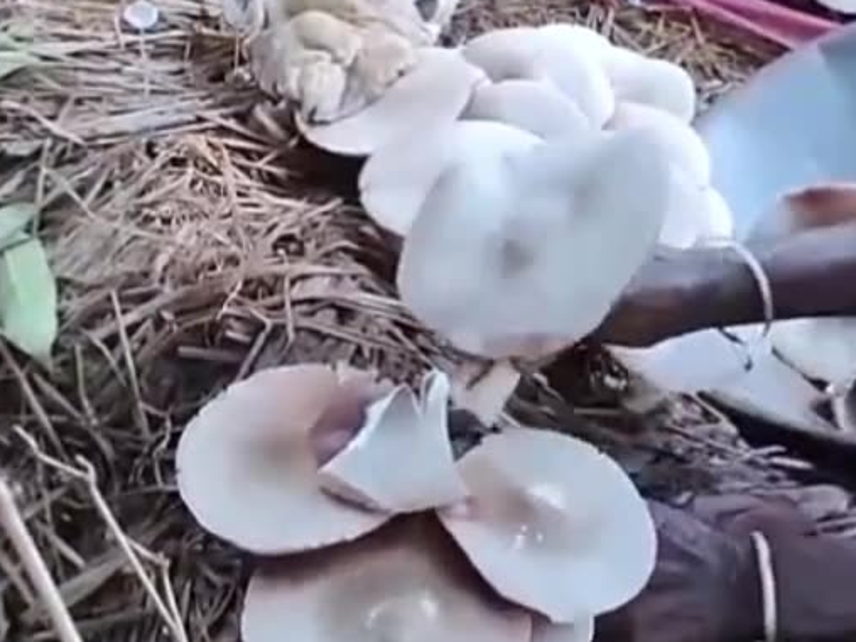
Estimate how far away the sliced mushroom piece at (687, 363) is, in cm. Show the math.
Edges: (615, 359), (764, 331)
Physical span ≈ 11.5 cm
Span in the image = √((764 − 615)² + (359 − 331)²) = 152 px
Focal length ≈ 2540 px
Distance = focal length × physical span ÷ span in the image = 2540 × 11.5 ÷ 152 = 192.2 cm
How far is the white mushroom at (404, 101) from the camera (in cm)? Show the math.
Edges: (326, 151), (466, 59)
Physical span ≈ 12.9 cm
Span in the image = √((466 − 326)² + (151 − 59)²) = 168 px
Distance = focal length × physical span ÷ span in the image = 2540 × 12.9 ÷ 168 = 195.0 cm
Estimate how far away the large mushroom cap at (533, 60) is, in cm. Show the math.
Edges: (464, 44), (613, 113)
Physical span ≈ 13.4 cm
Span in the image = √((613 − 464)² + (113 − 44)²) = 164 px
Distance = focal length × physical span ÷ span in the image = 2540 × 13.4 ÷ 164 = 207.5 cm
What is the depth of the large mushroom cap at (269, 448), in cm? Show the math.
Edges: (192, 514), (387, 515)
Physical span ≈ 11.3 cm
Span in the image = √((387 − 192)² + (515 − 514)²) = 195 px
Distance = focal length × physical span ÷ span in the image = 2540 × 11.3 ÷ 195 = 147.2 cm
